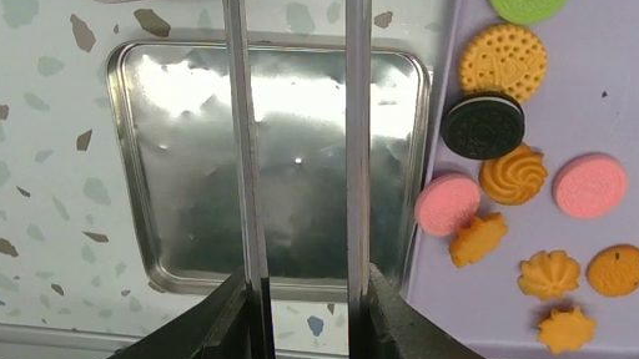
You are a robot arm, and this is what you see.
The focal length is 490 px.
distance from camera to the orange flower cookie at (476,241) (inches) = 12.3
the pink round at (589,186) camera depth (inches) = 12.0
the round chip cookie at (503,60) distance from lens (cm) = 26.6
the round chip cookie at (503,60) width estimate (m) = 0.046
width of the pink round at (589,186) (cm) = 4.4
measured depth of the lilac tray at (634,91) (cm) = 28.2
